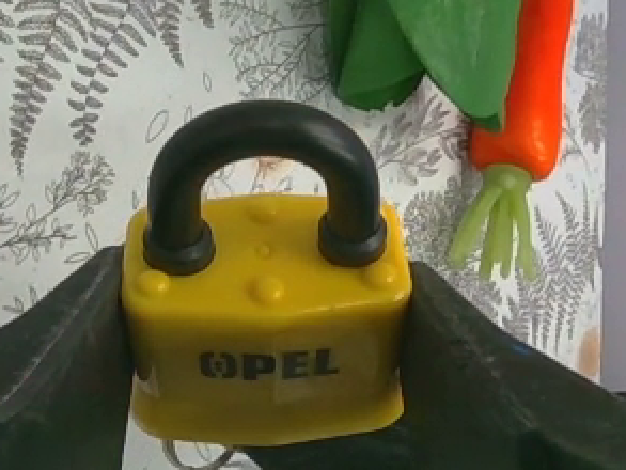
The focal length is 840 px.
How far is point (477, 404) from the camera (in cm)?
8.5
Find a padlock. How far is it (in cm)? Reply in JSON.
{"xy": [265, 300], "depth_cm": 12.2}
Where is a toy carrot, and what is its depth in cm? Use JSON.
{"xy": [518, 154], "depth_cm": 38.9}
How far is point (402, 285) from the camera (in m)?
0.126
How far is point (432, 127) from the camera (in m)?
0.388
